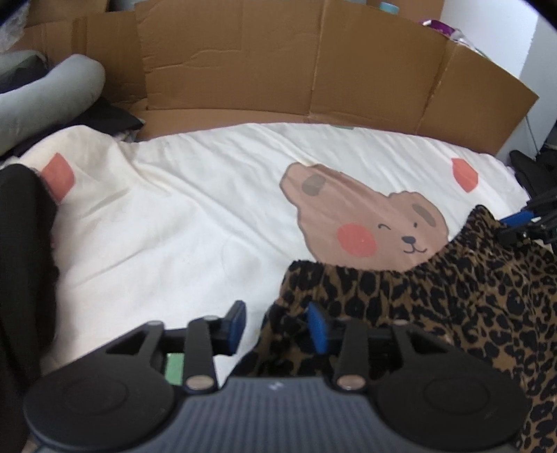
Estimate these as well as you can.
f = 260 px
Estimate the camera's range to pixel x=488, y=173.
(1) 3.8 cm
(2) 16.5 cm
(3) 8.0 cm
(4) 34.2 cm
4
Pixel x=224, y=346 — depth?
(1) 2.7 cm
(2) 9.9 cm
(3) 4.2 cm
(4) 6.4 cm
2
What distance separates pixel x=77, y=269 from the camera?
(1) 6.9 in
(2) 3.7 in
1
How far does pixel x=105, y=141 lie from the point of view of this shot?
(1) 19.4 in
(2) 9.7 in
2
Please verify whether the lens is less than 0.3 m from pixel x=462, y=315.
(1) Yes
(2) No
1
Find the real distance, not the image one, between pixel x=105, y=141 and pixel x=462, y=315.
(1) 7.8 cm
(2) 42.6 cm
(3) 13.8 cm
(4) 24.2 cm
2
